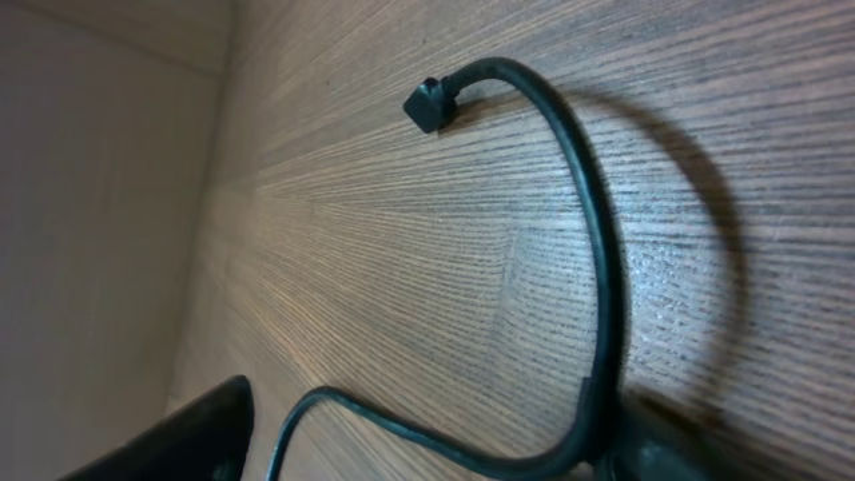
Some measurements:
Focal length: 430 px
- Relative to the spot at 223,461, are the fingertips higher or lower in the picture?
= higher
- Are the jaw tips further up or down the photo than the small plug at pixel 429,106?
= down
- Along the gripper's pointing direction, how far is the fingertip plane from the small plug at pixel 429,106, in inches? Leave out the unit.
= 3.7
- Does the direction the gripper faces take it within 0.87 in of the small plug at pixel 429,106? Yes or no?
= no
